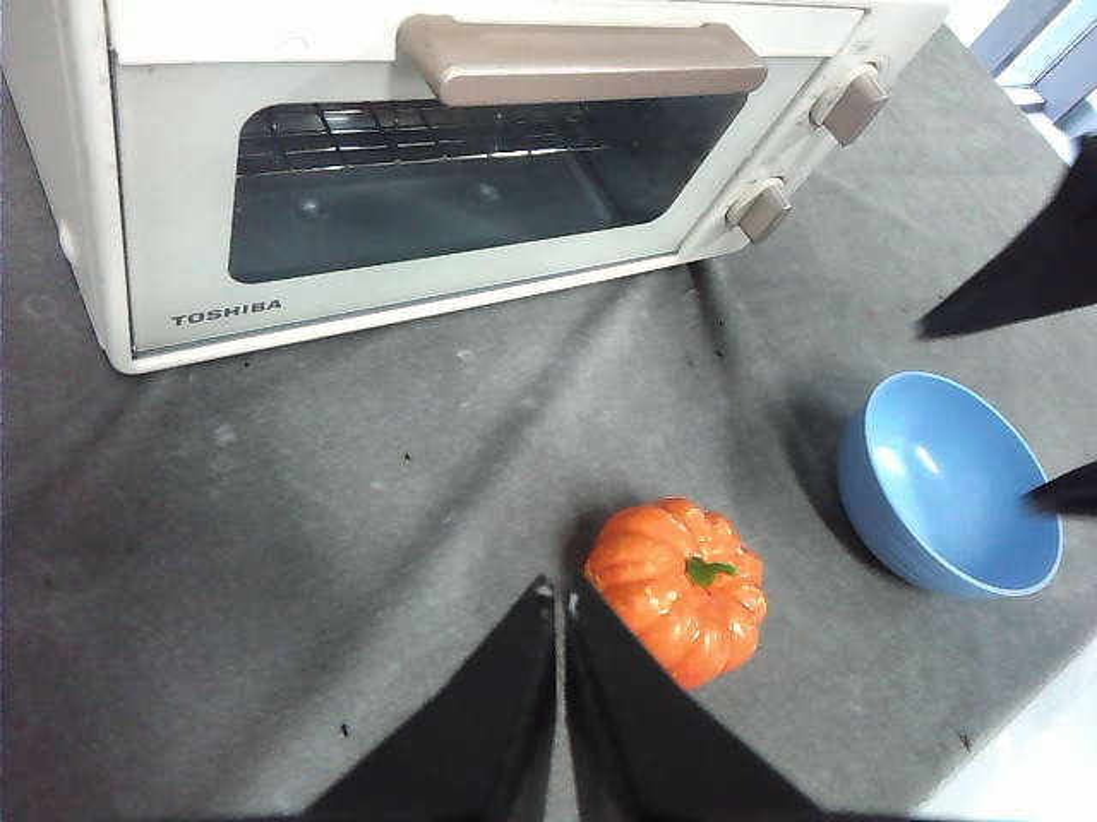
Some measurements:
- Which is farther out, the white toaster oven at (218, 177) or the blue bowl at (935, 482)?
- The blue bowl
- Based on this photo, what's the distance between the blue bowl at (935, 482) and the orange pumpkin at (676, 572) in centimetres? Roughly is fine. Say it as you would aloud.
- Twenty-six centimetres
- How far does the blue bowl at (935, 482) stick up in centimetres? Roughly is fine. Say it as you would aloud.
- Six centimetres
